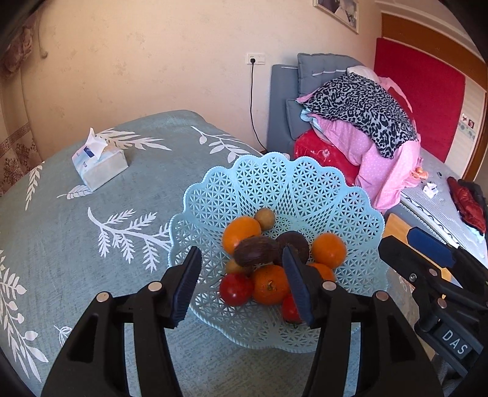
Input: A curtain drawn sideways across the camera's view hides the dark wrinkled fruit at (256, 250) sooner than the tissue pack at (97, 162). Was it drawn from the left or right?
Output: right
Input: Suppose the image is a map with north at the bottom. Is the dark wrinkled fruit at (256, 250) north of the tissue pack?
Output: yes
Input: Using column numbers that increase to the right, is the column of the dark wrinkled fruit at (256, 250) the bigger number compared with the tissue pack?
Output: yes
Input: Starting at the camera, which would the arm touch after the longer straight move, the tissue pack or the dark wrinkled fruit at (256, 250)?
Output: the tissue pack
Input: In a top-to-bottom list of what's in the photo, would the dark wrinkled fruit at (256, 250) be placed after the tissue pack?
Output: yes
